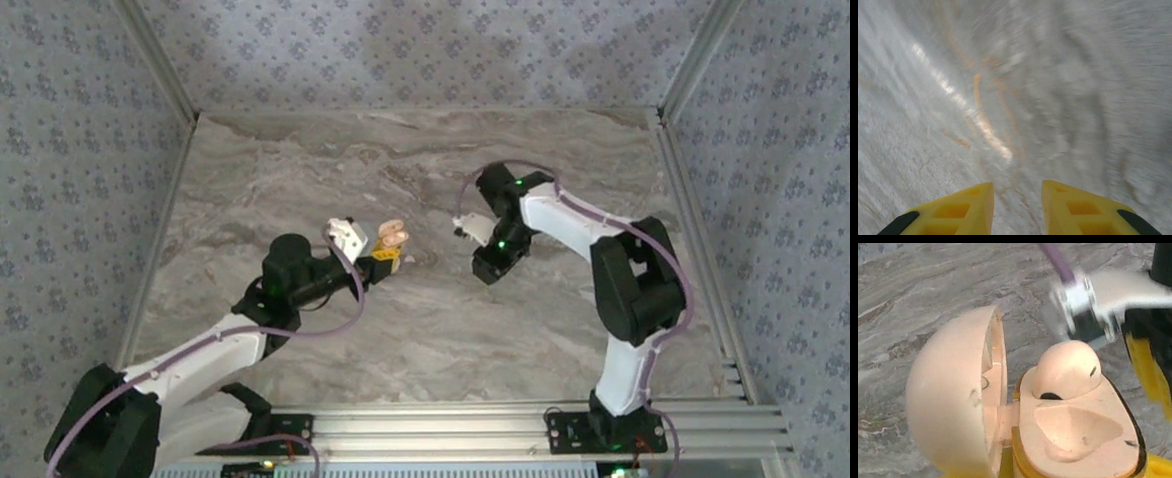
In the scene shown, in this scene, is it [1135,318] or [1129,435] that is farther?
[1135,318]

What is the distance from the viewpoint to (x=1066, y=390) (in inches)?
2.73

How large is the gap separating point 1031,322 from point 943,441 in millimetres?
403

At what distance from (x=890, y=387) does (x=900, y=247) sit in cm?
30.0

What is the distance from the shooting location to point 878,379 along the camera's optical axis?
402mm

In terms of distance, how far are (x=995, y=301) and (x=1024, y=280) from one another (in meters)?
0.060

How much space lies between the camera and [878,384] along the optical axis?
0.397 metres

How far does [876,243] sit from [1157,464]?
62.1 centimetres

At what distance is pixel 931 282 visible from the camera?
53.4 cm

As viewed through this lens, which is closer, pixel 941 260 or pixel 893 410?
pixel 893 410

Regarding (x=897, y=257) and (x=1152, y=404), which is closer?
(x=1152, y=404)

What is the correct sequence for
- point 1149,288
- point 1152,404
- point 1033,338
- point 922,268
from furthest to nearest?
point 922,268
point 1033,338
point 1152,404
point 1149,288

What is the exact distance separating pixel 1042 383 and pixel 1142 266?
0.519 m

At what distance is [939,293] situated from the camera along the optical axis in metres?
0.512

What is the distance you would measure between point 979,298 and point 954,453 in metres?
0.450

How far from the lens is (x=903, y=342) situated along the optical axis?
1.449ft

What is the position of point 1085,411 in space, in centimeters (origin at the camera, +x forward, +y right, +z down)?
(6.5, 1.2, 0.8)

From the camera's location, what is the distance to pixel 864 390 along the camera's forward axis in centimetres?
39.3

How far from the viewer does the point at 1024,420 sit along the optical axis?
0.212 ft

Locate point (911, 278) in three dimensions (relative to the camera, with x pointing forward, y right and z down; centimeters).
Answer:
(54.3, -13.8, -11.1)

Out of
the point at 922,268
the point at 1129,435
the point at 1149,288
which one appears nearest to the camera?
the point at 1129,435

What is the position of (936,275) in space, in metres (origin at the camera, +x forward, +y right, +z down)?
(0.545, -0.105, -0.115)

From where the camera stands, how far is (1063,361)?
7.0 cm
